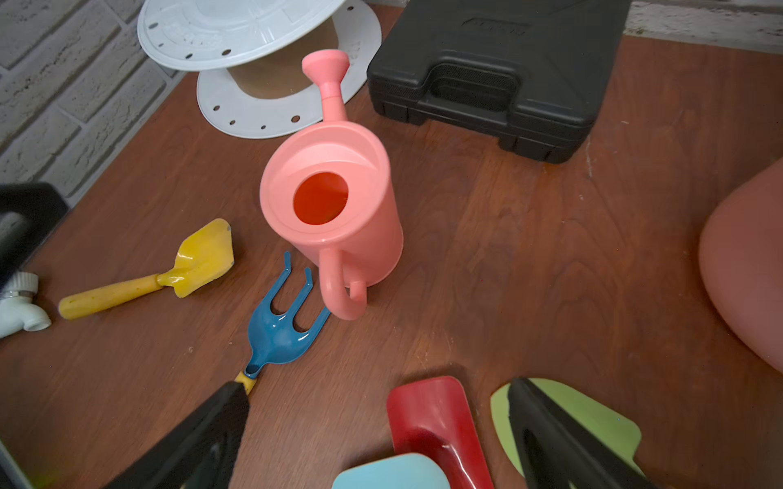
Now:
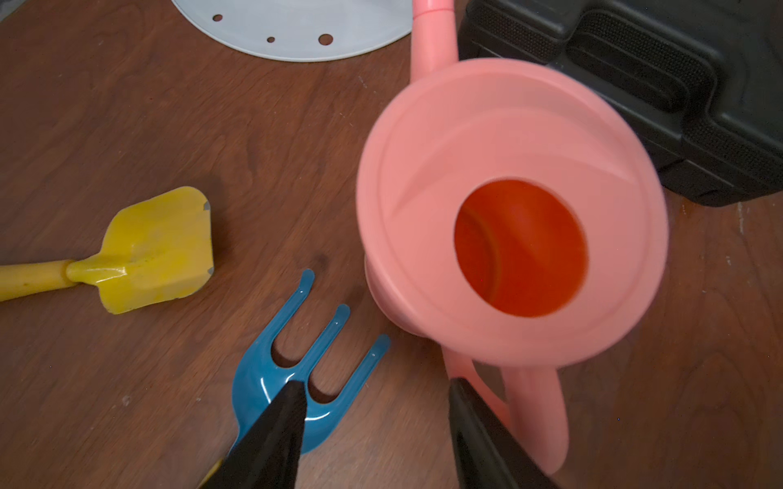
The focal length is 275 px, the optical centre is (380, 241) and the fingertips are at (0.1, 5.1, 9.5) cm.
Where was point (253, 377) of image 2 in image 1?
[259, 323]
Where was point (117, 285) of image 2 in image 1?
[183, 283]
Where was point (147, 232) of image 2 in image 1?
[198, 250]
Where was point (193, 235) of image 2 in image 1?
[222, 247]
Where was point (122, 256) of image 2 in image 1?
[186, 267]
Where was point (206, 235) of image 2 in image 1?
[229, 245]
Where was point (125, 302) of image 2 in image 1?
[187, 290]
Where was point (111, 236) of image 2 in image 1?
[180, 256]
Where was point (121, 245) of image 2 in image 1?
[185, 261]
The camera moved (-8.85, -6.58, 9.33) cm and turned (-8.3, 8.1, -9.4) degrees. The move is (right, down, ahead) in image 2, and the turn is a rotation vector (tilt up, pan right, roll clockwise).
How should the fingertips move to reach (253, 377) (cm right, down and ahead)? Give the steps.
Same point in image 1: (259, 323)
Lens distortion: small
Corrected for the turn = (259, 323) rotated by (8.3, -8.1, 9.4) degrees = (204, 261)
Parallax in y = 261 - 377 = -116 px
Pixels from centre = 261 - 241 = 20 px
Depth = (focal length * move down - pixels from centre * move ahead) / parallax = (275 * (-6.58) - 20 * 9.33) / (-116) = (-1809.5 - 186.6) / (-116) = -1996.1 / (-116) = 17.2 cm
Right of the camera ~ -8.0 cm
Down from the camera ~ 8.0 cm
From the fingertips = (right, down, depth) - fingertips = (-8.0, 8.0, 17.2) - (0.1, 5.1, 9.5) = (-8.1, 2.9, 7.7) cm
Is that point where the fingertips would close? no
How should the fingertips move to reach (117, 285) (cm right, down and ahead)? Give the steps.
Same point in image 1: (183, 283)
Lens distortion: small
Corrected for the turn = (183, 283) rotated by (8.3, -8.1, 9.4) degrees = (116, 206)
Parallax in y = 206 - 285 = -79 px
Pixels from centre = 206 - 241 = -35 px
Depth = (focal length * move down - pixels from centre * move ahead) / parallax = (275 * (-6.58) - (-35) * 9.33) / (-79) = (-1809.5 - (-326.55)) / (-79) = -1482.95 / (-79) = 18.8 cm
Right of the camera ~ -18.0 cm
Down from the camera ~ 2.8 cm
From the fingertips = (right, down, depth) - fingertips = (-18.0, 2.8, 18.8) - (0.1, 5.1, 9.5) = (-18.1, -2.3, 9.3) cm
Is that point where the fingertips would close? no
